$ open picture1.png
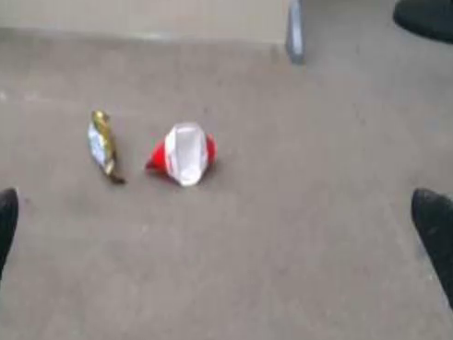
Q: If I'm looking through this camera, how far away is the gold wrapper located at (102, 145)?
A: 3.1 feet
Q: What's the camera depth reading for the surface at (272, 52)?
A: 5.1 feet
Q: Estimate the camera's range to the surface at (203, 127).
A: 3.6 feet
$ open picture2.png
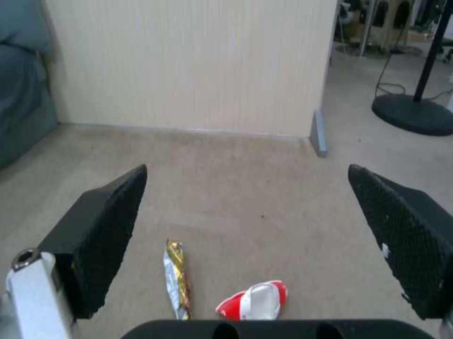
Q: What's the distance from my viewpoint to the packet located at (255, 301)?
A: 1.6 feet
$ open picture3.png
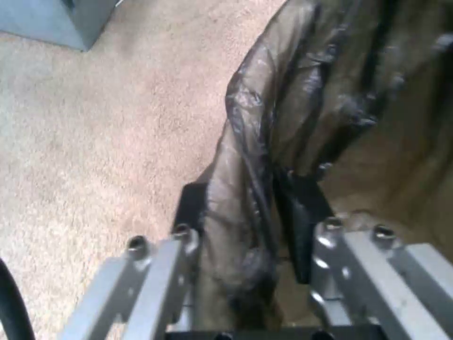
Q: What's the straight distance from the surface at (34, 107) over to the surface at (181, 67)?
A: 0.9 feet
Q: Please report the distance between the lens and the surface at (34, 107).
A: 1.4 feet
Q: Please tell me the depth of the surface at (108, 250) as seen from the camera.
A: 1.1 feet
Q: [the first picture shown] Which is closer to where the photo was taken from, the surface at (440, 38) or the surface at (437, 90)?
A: the surface at (437, 90)
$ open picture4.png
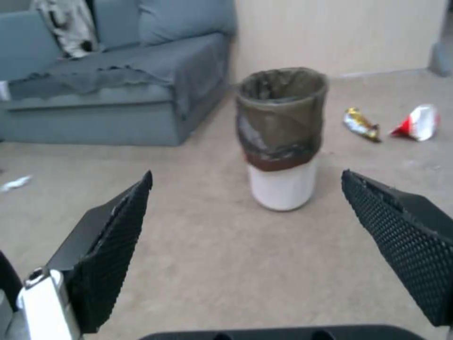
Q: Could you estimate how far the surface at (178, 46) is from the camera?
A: 4.4 feet
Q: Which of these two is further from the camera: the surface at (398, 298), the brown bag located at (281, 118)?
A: the brown bag located at (281, 118)
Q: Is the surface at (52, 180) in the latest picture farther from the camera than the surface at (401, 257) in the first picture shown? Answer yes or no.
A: yes
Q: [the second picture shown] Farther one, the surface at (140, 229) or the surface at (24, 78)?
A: the surface at (24, 78)
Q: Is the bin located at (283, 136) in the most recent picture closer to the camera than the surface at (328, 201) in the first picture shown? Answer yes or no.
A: yes
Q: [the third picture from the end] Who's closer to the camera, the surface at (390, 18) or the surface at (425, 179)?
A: the surface at (425, 179)
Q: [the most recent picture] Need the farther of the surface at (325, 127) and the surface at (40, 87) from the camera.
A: the surface at (40, 87)
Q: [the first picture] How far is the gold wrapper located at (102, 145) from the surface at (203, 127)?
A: 0.9 feet
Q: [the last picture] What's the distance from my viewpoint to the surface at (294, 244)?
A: 1.9 feet
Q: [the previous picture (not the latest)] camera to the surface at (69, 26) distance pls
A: 1.4 feet
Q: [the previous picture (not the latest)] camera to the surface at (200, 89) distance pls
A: 1.4 feet
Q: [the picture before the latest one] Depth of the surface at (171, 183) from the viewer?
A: 1.2 feet
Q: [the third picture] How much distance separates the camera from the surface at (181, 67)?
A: 1.4 feet
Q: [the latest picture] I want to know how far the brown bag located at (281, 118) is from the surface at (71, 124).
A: 4.2 feet
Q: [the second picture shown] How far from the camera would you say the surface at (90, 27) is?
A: 3.1 feet
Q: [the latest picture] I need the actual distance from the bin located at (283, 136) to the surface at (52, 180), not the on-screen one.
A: 3.5 feet
